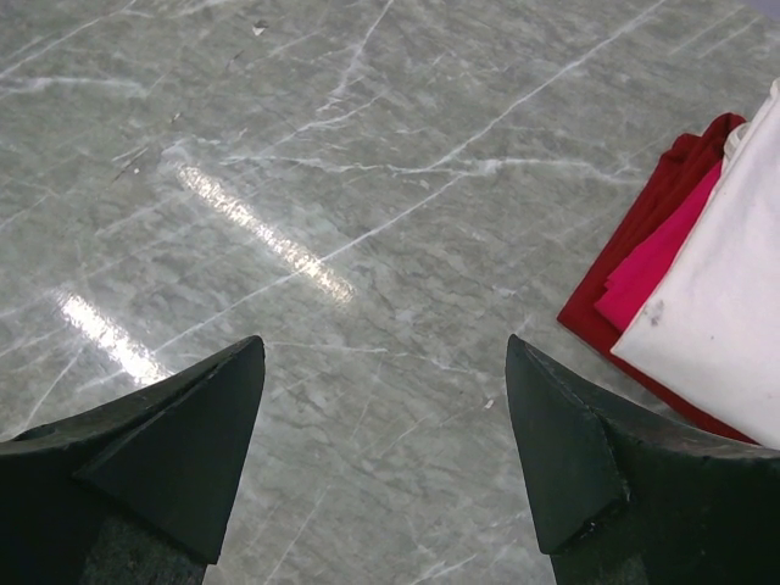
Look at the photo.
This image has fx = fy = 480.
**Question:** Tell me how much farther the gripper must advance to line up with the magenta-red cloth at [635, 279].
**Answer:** 13.6 cm

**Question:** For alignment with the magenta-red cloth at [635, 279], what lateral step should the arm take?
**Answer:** right by 16.7 cm

